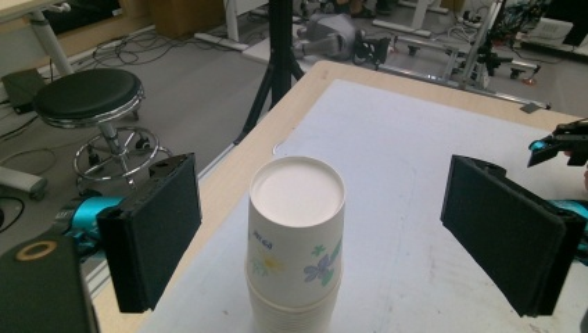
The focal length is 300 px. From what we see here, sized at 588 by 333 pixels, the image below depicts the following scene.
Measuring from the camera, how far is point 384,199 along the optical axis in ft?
1.317

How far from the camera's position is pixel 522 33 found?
7.769 feet

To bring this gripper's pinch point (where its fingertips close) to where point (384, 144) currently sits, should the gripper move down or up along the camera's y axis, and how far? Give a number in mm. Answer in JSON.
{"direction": "up", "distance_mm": 42}

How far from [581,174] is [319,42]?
5.490 feet

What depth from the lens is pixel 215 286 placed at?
309mm

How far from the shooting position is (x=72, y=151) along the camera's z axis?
1.384 metres

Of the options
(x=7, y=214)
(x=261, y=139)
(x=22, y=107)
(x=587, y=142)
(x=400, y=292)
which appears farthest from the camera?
(x=22, y=107)

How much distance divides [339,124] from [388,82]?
0.724 feet

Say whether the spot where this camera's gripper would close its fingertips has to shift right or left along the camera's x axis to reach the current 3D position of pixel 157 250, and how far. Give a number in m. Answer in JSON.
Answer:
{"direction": "left", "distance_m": 0.044}

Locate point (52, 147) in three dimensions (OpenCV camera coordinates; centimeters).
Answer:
(-113.8, -8.8, 140.1)

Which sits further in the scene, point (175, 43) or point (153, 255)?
point (175, 43)

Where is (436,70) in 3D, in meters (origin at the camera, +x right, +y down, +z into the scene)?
(0.954, -0.648, 2.014)

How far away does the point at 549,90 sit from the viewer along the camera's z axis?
1.878 meters

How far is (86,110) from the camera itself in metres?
0.890

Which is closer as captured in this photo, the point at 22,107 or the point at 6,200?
the point at 6,200

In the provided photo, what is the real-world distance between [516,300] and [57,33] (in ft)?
8.672

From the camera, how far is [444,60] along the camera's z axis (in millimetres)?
2123

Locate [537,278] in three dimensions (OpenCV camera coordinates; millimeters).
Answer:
(55, 25, 67)

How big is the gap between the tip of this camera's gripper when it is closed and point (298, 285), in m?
0.091

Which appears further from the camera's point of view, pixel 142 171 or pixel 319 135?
pixel 142 171

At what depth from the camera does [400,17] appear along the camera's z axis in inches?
107.06

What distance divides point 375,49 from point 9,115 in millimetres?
2080

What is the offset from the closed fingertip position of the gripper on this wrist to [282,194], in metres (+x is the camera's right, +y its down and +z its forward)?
(-0.016, 0.008, 0.049)

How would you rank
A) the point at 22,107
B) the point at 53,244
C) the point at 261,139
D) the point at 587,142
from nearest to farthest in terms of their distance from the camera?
the point at 53,244 → the point at 587,142 → the point at 261,139 → the point at 22,107

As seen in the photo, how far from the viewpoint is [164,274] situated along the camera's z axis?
78 mm

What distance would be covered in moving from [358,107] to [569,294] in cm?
38.4

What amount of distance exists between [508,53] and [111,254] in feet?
9.571
